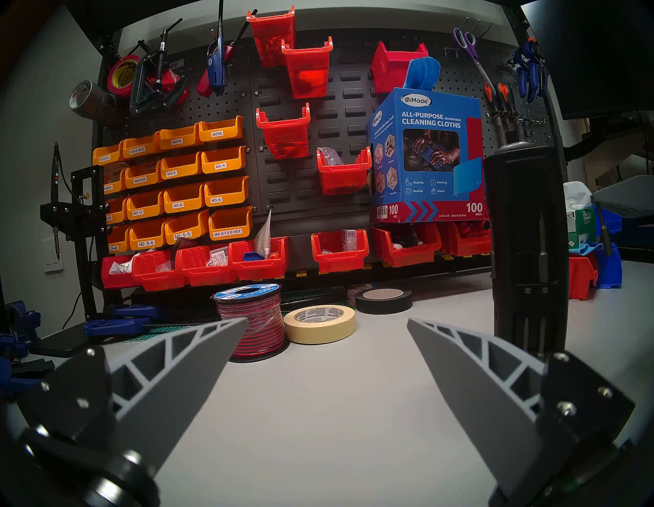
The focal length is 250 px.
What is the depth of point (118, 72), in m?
0.484
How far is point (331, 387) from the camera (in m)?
0.245
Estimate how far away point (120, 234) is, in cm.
54.9
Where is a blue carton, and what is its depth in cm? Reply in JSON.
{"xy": [425, 134], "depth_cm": 41.5}
